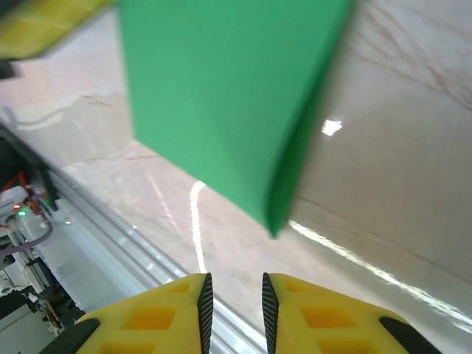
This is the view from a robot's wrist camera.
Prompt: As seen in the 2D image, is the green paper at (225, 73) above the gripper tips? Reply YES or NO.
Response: YES

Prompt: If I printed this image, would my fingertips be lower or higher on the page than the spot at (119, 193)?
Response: lower

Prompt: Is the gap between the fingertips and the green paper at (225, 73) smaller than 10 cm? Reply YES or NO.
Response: YES

